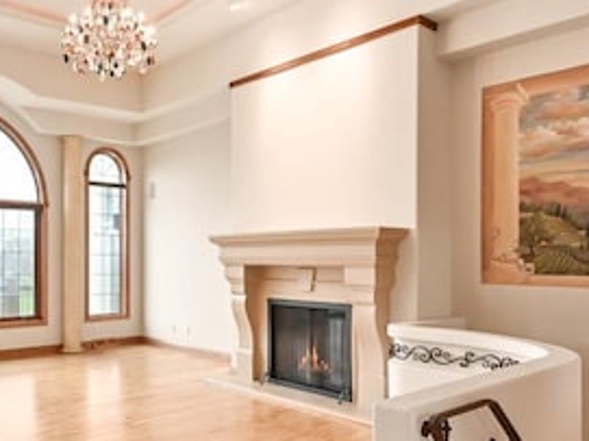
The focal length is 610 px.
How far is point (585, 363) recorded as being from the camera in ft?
17.4

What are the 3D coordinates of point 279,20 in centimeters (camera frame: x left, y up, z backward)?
(23, 224, -703)

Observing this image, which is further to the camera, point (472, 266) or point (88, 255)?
point (88, 255)

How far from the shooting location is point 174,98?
27.6ft

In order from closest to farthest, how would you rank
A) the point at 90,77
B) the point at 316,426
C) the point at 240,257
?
1. the point at 316,426
2. the point at 240,257
3. the point at 90,77

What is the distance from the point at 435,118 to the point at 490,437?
3762mm

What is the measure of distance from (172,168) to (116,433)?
5346mm

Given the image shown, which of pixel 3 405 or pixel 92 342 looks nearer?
pixel 3 405

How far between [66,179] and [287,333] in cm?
430

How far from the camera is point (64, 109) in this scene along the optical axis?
28.2 ft

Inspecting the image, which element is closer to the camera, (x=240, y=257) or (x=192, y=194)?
(x=240, y=257)

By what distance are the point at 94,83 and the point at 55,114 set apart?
760 millimetres

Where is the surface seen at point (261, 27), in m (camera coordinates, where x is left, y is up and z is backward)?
(0.43, 2.24, -7.22)

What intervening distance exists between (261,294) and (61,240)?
3.59m

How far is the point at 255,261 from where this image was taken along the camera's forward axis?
6.80 meters

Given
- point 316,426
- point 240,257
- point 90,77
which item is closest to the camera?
point 316,426

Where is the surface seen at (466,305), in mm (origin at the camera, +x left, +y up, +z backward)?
(-1547, -813, -6094)

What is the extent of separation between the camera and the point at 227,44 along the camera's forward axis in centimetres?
768

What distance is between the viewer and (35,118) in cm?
834

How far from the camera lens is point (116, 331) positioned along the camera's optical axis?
943 cm

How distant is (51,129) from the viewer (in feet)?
27.9

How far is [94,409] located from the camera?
5535mm

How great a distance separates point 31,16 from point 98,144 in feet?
9.71
